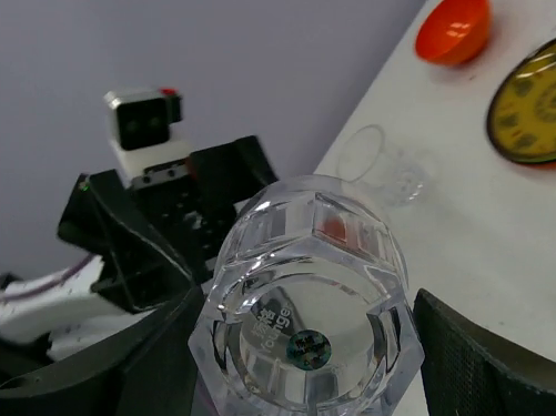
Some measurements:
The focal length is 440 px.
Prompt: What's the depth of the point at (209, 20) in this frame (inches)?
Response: Estimated at 27.9 in.

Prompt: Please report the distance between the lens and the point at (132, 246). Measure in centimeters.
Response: Looks like 30.7 cm.

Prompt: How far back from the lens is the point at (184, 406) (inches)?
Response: It's roughly 4.2 in from the lens.

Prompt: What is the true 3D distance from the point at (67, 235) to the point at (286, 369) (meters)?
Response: About 0.335 m apart.

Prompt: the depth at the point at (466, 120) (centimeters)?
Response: Around 54.1 cm.

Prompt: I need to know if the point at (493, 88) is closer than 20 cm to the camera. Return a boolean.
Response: false

